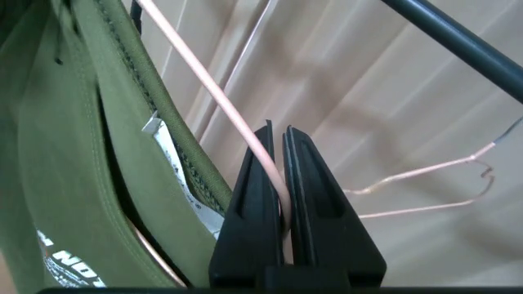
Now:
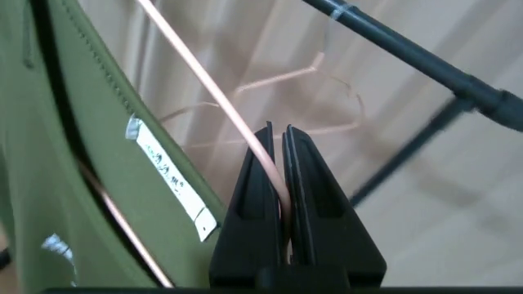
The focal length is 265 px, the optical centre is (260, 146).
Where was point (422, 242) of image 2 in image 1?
out of view
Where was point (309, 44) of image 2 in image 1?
[419, 99]
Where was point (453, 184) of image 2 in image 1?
out of view
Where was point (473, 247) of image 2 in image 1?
out of view
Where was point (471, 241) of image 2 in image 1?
out of view
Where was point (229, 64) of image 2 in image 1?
[317, 102]
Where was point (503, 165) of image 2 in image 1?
out of view
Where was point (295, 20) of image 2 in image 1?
[410, 71]
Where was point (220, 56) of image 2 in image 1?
[309, 92]
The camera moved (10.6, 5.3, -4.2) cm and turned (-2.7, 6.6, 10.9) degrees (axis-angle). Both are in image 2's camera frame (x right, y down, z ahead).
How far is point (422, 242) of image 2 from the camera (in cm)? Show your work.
Same point in image 1: out of view, so can't triangulate
Depth by eye ≈ 77.9 cm
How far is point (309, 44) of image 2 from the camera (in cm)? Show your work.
Same point in image 1: (419, 99)
Lens distortion: small
With the camera's turn undone = (419, 99) rotated by (2.7, -6.6, -10.9) degrees = (370, 64)
Disparity in x = 370 − 309 = 61 px
Pixels from centre = 370 − 260 = 110 px
Depth = (focal length × move right − pixels from centre × move ahead) ÷ disparity = (265 × 10.6 − 110 × (-4.2)) ÷ 61 = (2809 − (-462)) ÷ 61 = 3271 ÷ 61 = 53.6 cm
